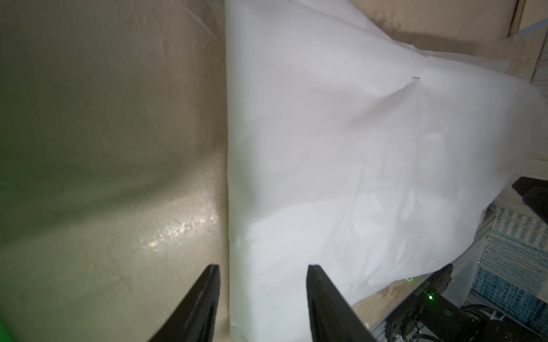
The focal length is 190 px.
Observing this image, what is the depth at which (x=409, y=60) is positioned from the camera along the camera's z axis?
0.143 meters

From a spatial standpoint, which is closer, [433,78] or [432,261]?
[433,78]

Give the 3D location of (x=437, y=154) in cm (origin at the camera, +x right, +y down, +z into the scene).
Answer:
(15.8, -1.1, 17.9)

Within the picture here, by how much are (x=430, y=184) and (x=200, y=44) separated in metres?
0.223

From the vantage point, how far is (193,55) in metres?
0.097

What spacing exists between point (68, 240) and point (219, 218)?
0.246ft

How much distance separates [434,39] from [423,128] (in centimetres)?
7.6

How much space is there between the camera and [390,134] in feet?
0.475

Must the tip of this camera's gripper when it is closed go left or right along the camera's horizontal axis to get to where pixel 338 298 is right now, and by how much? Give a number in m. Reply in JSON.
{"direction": "right", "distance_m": 0.025}

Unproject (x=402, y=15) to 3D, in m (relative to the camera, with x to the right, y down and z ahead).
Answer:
(0.101, -0.107, 0.144)

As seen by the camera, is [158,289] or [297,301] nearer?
[158,289]

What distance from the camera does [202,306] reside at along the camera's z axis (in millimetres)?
71

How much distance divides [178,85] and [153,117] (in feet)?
0.065

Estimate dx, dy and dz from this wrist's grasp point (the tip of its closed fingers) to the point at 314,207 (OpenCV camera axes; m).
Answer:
(0.031, -0.025, 0.036)

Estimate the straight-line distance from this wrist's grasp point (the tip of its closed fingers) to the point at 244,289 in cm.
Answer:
5.7

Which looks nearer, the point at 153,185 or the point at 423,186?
the point at 153,185

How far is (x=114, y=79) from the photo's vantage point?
87mm

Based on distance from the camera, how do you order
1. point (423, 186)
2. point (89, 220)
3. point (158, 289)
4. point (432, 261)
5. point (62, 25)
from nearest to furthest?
point (62, 25) → point (89, 220) → point (158, 289) → point (423, 186) → point (432, 261)

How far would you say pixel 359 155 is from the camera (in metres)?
0.136

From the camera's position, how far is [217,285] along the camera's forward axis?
9.2 centimetres

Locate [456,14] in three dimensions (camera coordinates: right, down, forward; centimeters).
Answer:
(17.6, -13.3, 17.8)

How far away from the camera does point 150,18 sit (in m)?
0.087

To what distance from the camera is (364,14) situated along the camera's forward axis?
0.121m

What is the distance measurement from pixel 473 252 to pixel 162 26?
72.0 centimetres

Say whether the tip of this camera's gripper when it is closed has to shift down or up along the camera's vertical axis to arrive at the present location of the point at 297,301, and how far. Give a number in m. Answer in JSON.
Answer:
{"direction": "down", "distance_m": 0.055}

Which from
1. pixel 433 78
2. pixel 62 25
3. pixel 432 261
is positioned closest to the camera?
pixel 62 25

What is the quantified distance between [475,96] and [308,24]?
201 mm
